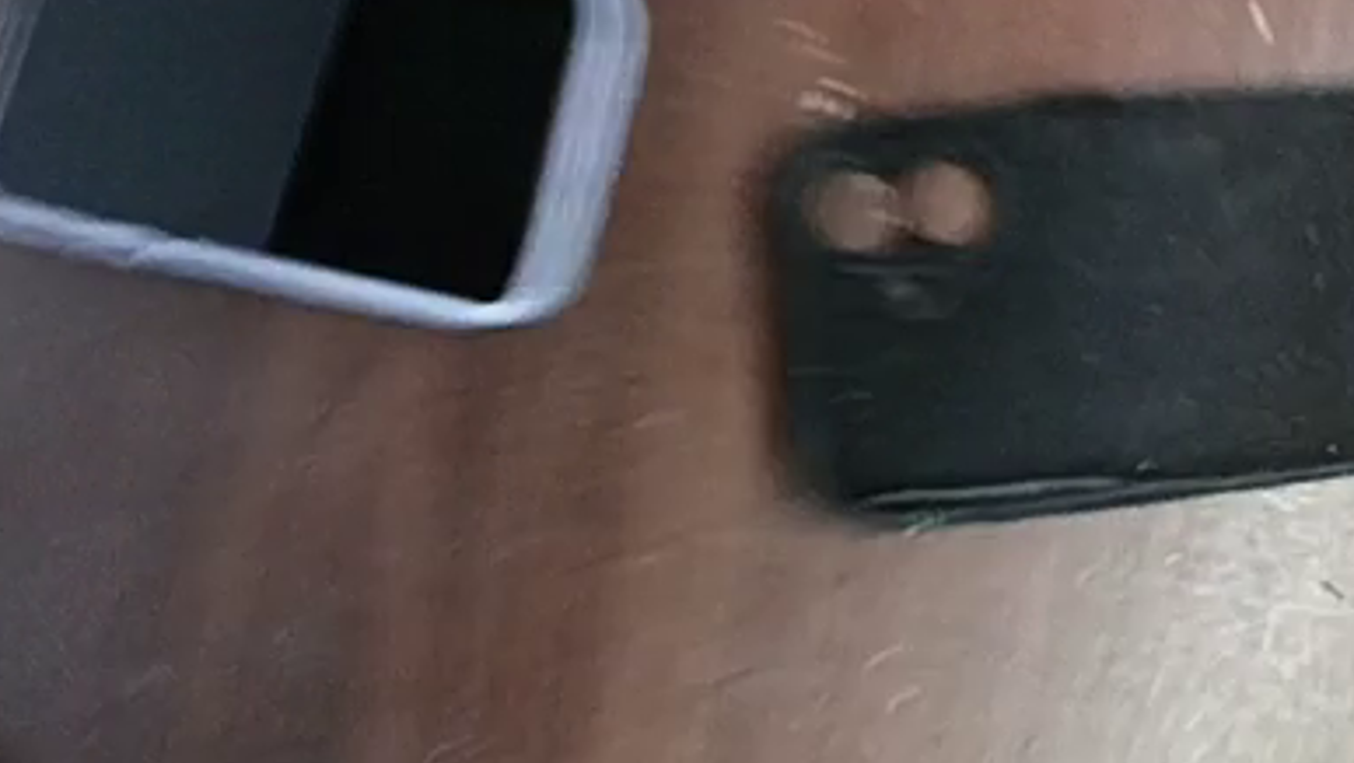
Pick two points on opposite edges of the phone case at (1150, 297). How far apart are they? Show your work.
Real span ≈ 7.8 cm
Edge pixels: (1126, 98), (1175, 494)
Span in the image = sqrt((1175 - 1126)^2 + (494 - 98)^2) = 399 px
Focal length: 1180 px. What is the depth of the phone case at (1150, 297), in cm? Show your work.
Depth = focal length * real span / span in the image = 1180 * 7.8 / 399 = 23.1 cm
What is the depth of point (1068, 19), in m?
0.228
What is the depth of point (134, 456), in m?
0.231
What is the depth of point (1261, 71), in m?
0.223
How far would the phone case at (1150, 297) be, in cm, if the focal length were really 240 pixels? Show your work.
Depth = focal length * real span / span in the image = 240 * 7.8 / 399 = 4.7 cm
